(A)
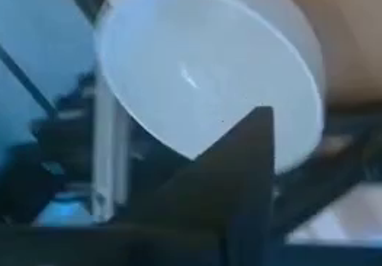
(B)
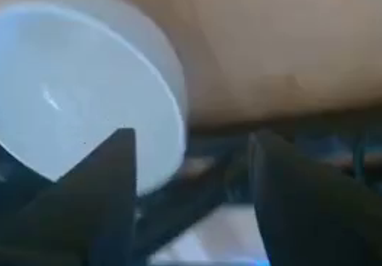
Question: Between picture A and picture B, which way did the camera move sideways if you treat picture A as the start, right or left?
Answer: right

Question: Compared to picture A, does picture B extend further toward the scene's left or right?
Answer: right

